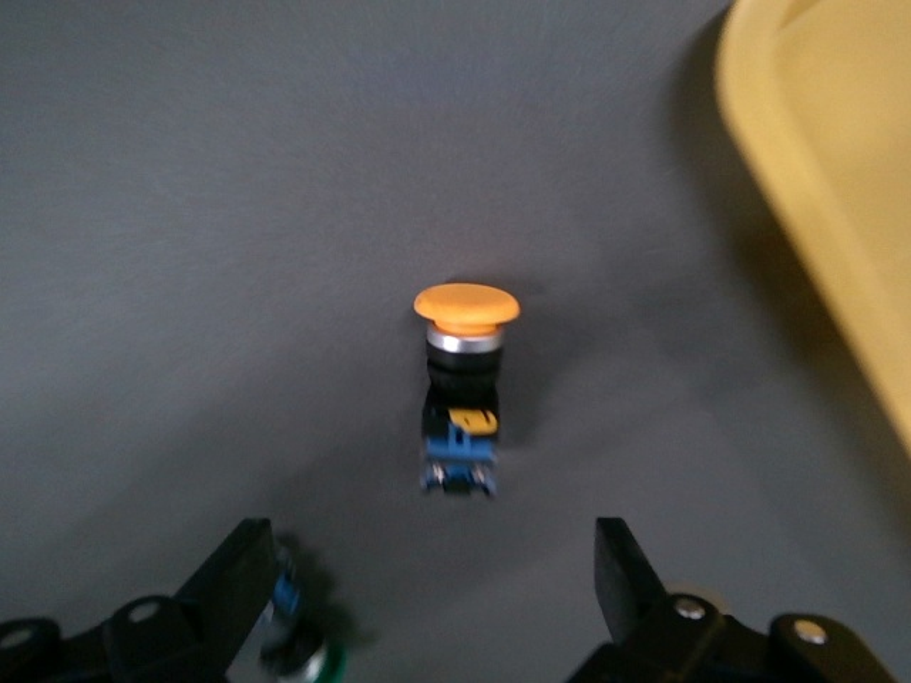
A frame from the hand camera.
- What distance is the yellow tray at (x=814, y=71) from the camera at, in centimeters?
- 18.6 cm
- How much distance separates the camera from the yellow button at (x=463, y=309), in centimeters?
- 18.9 cm
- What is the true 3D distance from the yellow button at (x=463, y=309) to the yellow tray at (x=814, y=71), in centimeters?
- 14.5 cm
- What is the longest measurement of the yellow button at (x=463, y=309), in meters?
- 0.037 m
